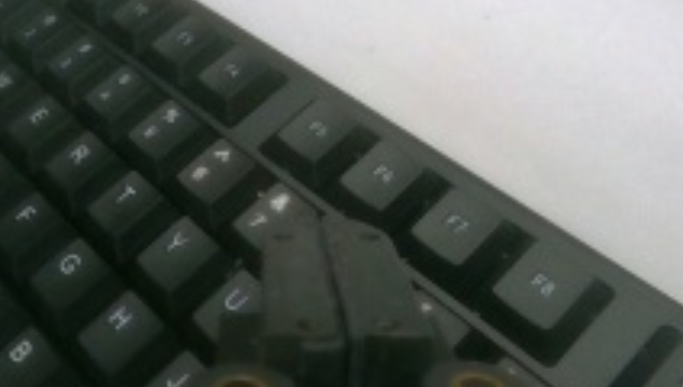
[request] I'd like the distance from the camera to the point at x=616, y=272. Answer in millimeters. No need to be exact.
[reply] 132 mm.
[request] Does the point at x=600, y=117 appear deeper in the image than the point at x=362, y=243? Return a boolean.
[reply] True
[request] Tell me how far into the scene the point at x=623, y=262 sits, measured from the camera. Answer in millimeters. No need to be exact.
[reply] 157 mm.
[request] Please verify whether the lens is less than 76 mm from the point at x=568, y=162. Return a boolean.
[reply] False
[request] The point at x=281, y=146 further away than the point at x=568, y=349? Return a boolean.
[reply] True
